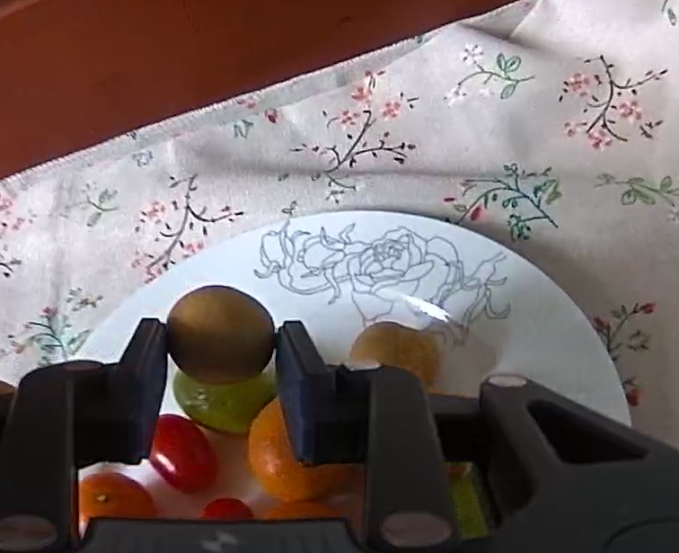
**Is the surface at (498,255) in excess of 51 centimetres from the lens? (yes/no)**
no

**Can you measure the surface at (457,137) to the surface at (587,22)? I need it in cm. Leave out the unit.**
8.9

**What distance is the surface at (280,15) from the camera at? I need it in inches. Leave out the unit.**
11.4

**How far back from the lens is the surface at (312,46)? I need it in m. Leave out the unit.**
0.305

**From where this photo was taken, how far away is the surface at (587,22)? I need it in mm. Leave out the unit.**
287

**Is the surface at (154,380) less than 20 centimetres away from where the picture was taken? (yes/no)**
yes

